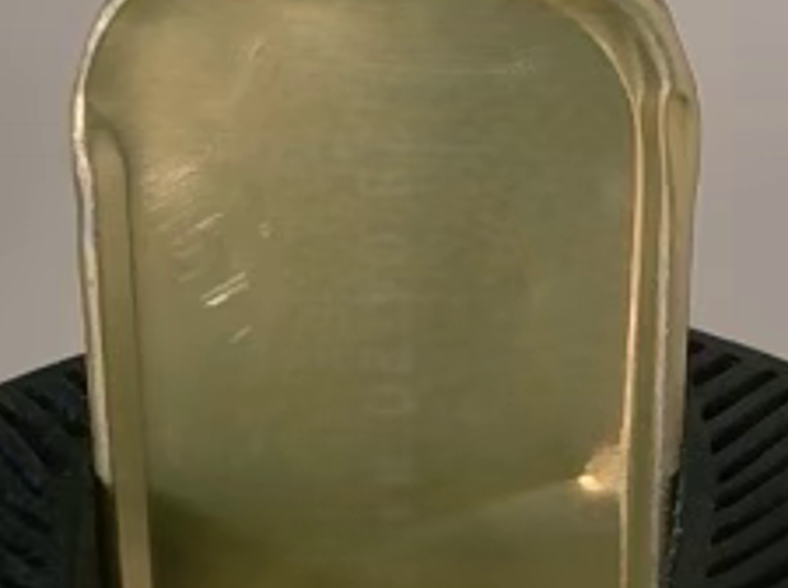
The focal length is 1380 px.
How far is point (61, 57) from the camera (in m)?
0.34
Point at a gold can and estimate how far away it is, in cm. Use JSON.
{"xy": [386, 145], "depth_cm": 10.0}
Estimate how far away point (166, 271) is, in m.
0.10
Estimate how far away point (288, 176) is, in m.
0.10
